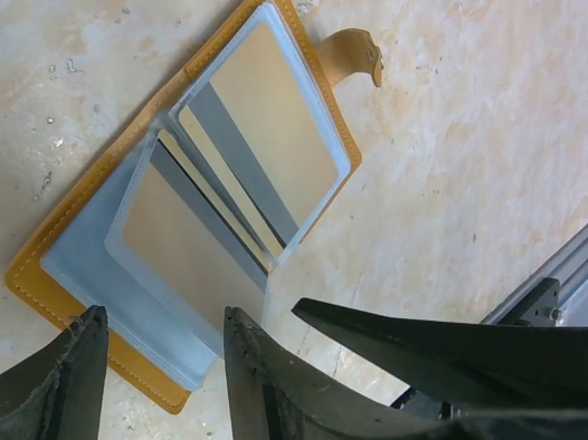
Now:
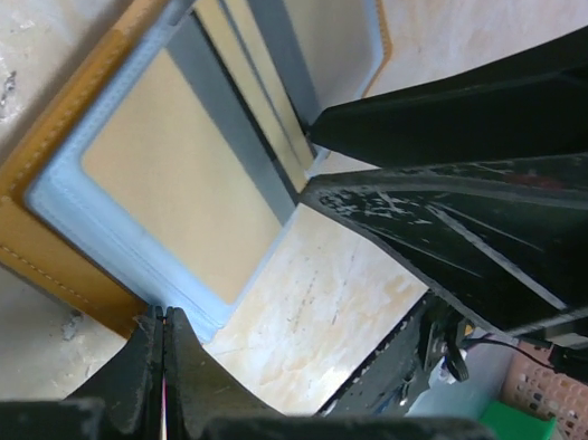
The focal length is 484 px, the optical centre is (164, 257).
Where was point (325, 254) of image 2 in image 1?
hidden
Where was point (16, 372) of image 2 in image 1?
hidden
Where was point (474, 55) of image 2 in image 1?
[455, 142]
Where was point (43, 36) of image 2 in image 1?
[70, 150]
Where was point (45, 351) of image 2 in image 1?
hidden
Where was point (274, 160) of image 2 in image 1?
[250, 230]
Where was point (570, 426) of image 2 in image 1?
out of view
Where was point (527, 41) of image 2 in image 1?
[518, 128]
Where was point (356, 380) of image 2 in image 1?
hidden
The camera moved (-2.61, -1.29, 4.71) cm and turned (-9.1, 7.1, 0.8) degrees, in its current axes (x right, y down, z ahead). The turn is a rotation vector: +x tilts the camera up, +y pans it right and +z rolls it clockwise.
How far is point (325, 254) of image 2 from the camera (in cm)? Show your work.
In image 1: hidden, so can't triangulate
Depth by eye ≈ 22.9 cm
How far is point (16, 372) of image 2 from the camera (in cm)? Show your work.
In image 1: hidden, so can't triangulate
Depth by eye ≈ 13.0 cm
